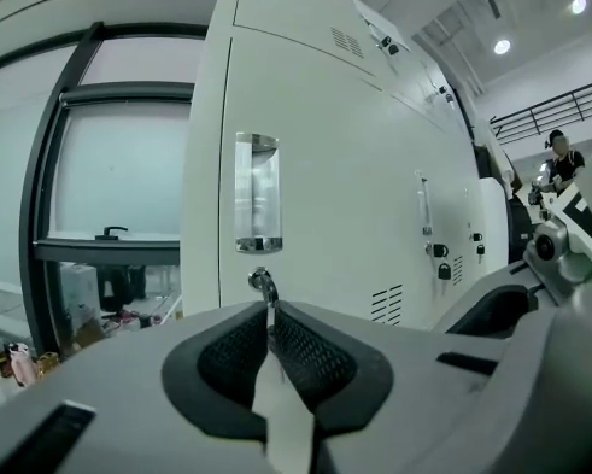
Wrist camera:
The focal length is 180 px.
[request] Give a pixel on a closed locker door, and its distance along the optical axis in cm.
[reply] <359, 209>, 21 cm
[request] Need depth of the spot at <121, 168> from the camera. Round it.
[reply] 62 cm
